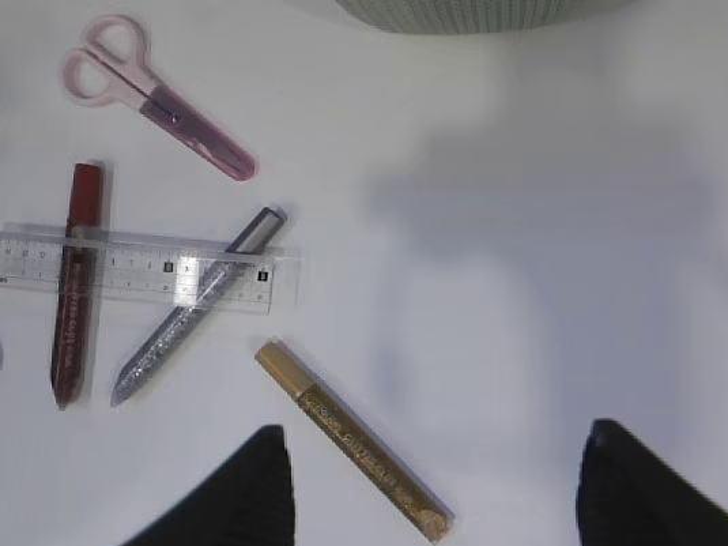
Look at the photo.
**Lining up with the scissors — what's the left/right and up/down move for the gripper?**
155 mm to the left, 28 mm up

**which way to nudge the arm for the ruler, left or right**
Left

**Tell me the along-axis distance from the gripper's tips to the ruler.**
Approximately 226 mm

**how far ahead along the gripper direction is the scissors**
Approximately 284 mm

